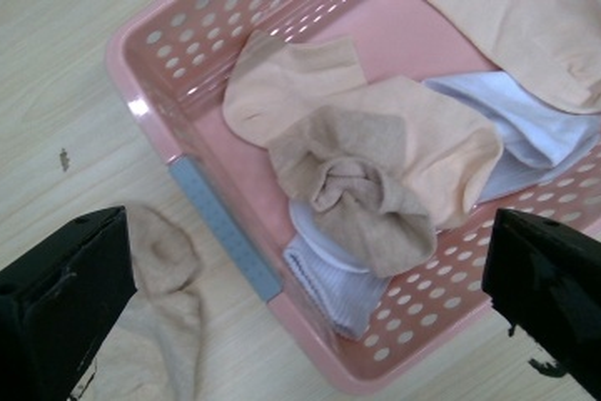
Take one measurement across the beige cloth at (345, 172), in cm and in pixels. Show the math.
Actual size ≈ 10.5 cm
Edges: (327, 107), (374, 271)
Size in the image = √((374 − 327)² + (271 − 107)²) = 171 px
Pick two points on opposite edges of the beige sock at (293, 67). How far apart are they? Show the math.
Actual size ≈ 9.7 cm
Edges: (223, 110), (345, 36)
Size in the image = √((345 − 223)² + (110 − 36)²) = 143 px
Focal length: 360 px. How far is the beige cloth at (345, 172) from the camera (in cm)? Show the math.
Distance from the camera = focal length × actual size / size in the image = 360 × 10.5 / 171 = 22.1 cm
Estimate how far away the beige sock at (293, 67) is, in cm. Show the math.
Distance from the camera = focal length × actual size / size in the image = 360 × 9.7 / 143 = 24.4 cm
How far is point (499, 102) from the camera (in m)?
0.226
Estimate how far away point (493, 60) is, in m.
0.247
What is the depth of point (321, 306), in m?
0.217
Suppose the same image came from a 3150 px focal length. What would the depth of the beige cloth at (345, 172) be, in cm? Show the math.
Distance from the camera = focal length × actual size / size in the image = 3150 × 10.5 / 171 = 193.4 cm
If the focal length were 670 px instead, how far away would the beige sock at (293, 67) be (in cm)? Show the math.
Distance from the camera = focal length × actual size / size in the image = 670 × 9.7 / 143 = 45.4 cm
